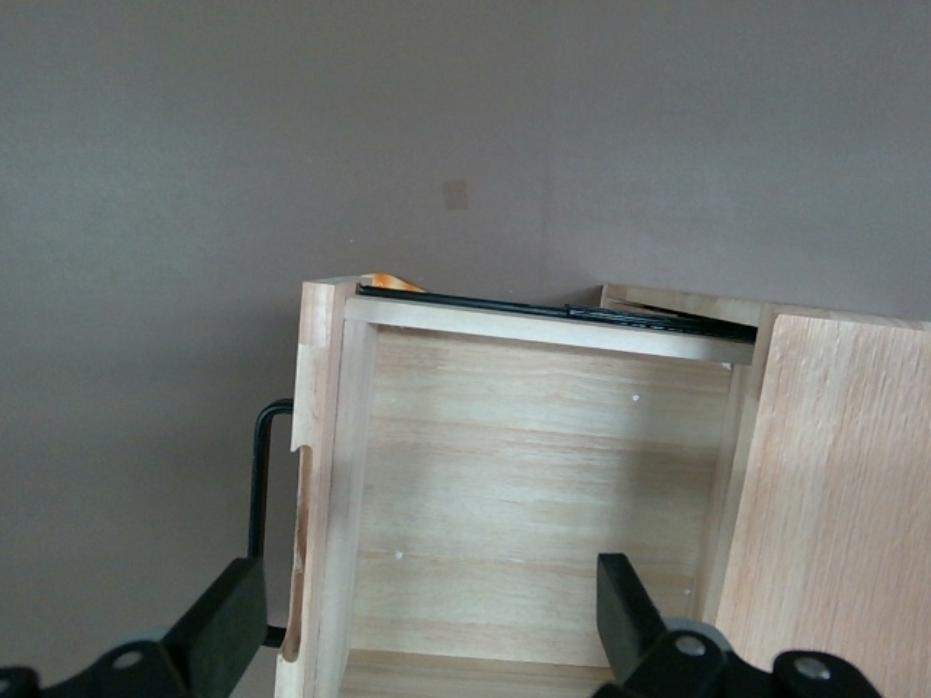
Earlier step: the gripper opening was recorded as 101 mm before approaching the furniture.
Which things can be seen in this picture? A wooden cabinet with an open drawer, a black handle, a black slide rail, a plain grey surface and two black gripper fingers.
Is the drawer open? Yes, it's open.
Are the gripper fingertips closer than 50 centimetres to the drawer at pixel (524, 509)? yes
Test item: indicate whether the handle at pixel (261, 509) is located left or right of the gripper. left
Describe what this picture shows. A light wooden drawer with a black handle is pulled out of its cabinet against a plain grey background, with a black gripper's fingers in the foreground.
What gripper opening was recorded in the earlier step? 101 mm
